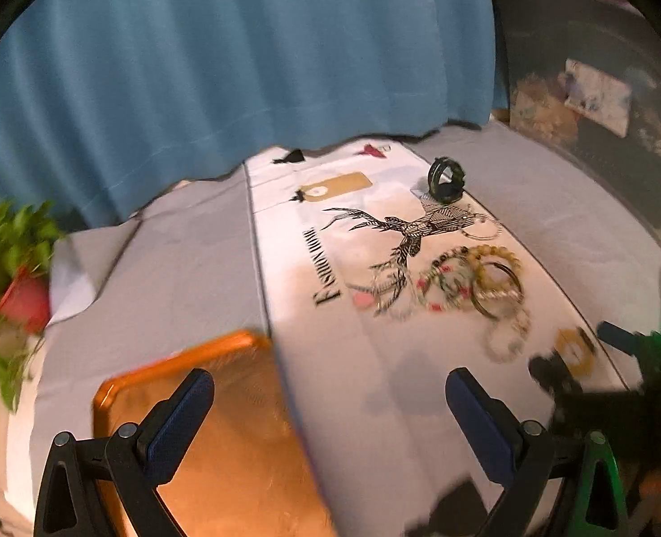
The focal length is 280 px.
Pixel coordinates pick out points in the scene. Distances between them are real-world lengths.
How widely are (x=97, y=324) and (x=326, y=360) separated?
0.384m

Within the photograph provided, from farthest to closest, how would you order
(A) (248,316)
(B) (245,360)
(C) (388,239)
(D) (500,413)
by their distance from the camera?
1. (C) (388,239)
2. (A) (248,316)
3. (B) (245,360)
4. (D) (500,413)

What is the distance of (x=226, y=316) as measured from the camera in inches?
11.44

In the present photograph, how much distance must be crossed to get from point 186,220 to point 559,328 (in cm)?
57.9

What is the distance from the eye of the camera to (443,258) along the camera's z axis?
0.290 m

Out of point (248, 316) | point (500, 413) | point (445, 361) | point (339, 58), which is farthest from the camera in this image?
point (339, 58)

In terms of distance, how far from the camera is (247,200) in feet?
1.502

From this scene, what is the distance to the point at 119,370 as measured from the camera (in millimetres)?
258

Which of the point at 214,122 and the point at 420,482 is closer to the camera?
the point at 420,482

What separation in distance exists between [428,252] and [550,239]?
0.610 ft

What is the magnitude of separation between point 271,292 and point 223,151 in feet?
1.140

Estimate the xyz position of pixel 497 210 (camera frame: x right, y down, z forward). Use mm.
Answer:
(238, -88, 339)

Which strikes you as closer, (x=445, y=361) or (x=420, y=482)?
(x=420, y=482)

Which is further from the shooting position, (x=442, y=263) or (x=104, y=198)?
(x=104, y=198)

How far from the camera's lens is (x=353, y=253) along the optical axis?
0.322m

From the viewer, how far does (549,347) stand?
19.5 centimetres

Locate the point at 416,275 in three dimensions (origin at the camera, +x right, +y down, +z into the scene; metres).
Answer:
(0.091, 0.007, 0.285)

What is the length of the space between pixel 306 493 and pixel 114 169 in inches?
24.26

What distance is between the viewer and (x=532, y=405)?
0.545 feet

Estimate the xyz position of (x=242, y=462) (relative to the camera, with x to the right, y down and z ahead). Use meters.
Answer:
(-0.073, 0.159, 0.178)

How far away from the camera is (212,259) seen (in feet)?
1.194

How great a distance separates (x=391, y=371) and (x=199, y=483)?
7.86 inches

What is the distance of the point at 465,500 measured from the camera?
131mm
